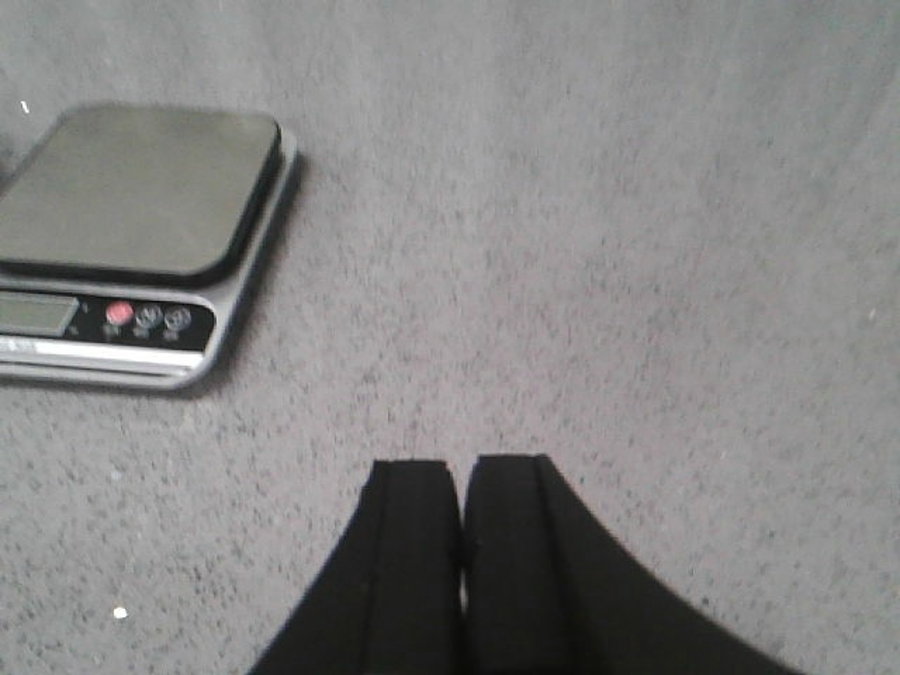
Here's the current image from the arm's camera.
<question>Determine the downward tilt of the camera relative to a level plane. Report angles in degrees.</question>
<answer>51 deg</answer>
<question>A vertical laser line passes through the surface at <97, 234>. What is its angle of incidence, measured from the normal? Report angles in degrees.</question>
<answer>1 deg</answer>
